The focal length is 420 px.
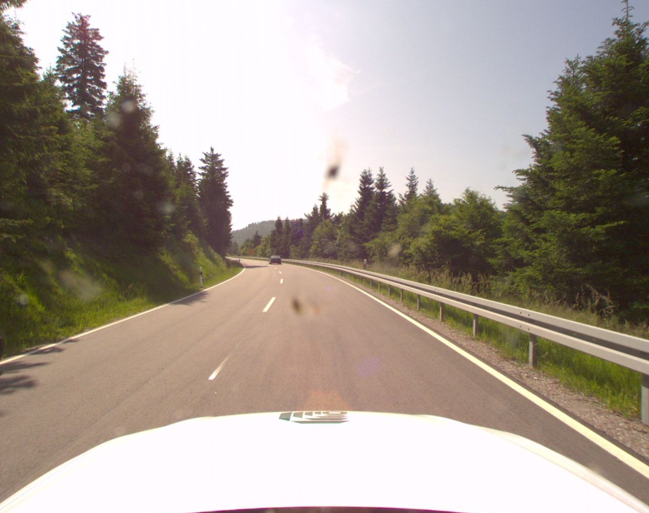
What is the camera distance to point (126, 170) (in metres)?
20.9

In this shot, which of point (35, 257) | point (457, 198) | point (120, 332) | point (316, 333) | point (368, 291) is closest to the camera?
point (316, 333)

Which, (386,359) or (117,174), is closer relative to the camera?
(386,359)

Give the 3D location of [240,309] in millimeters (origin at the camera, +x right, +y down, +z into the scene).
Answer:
(-2469, 1517, 12009)

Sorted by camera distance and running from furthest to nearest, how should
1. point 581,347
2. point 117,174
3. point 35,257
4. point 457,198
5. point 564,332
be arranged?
point 457,198 → point 117,174 → point 35,257 → point 564,332 → point 581,347

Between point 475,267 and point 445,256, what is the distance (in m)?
2.40

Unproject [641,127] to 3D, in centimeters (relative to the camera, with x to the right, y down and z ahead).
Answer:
(848, -341, 1162)

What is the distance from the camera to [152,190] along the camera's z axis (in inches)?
868

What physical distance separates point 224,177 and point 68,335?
62531 mm

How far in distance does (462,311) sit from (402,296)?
481 cm

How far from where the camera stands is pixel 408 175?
51337 millimetres

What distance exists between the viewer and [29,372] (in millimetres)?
5774

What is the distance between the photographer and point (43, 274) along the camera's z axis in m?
12.7

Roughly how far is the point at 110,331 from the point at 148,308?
451cm

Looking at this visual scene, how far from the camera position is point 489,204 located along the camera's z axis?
29.6 m

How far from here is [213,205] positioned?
6073cm

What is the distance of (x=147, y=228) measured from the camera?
2241 centimetres

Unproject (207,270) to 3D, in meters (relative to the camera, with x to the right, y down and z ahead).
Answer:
(-10.03, 1.20, 35.00)

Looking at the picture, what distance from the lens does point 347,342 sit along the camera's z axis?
290 inches

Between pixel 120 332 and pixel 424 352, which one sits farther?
pixel 120 332

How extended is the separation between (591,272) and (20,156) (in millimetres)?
16752

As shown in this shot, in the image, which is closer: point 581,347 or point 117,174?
point 581,347

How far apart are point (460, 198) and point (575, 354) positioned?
87.7 feet
